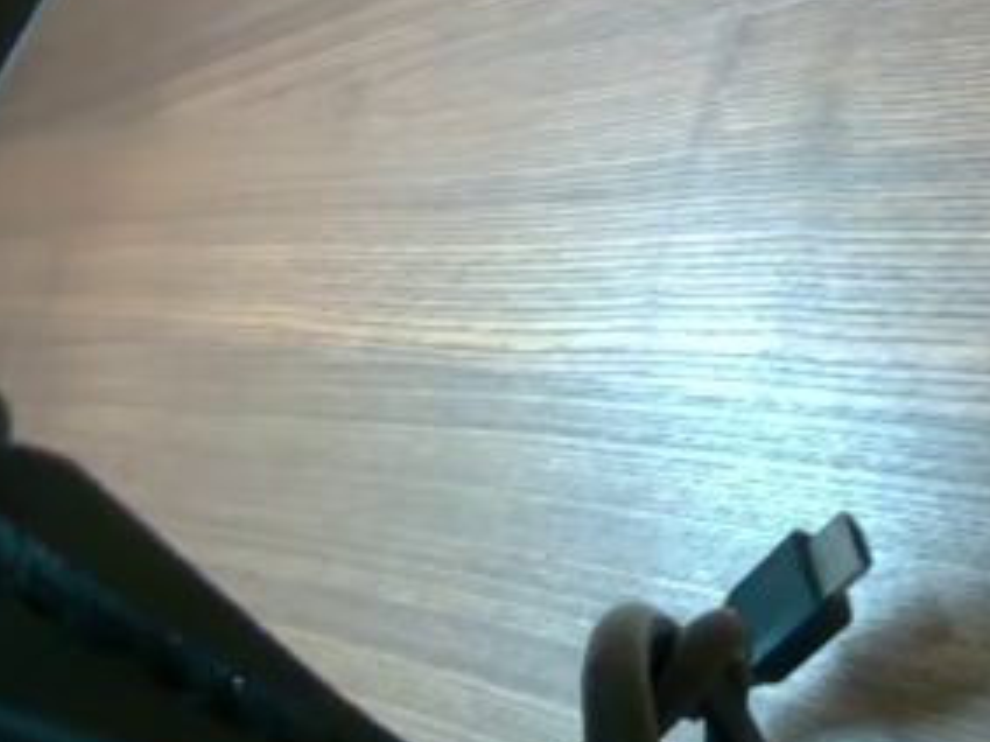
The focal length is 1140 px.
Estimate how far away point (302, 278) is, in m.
0.39
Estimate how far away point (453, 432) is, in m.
0.32
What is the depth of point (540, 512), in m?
0.29
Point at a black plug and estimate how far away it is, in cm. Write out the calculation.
Location: (792, 603)
Edge pixels: (768, 560), (834, 632)
Size in pixels = sqrt((834 - 768)**2 + (632 - 560)**2) = 98 px
Actual size ~ 1.9 cm
Depth = focal length * actual size / size in pixels = 1140 * 1.9 / 98 = 22.1 cm
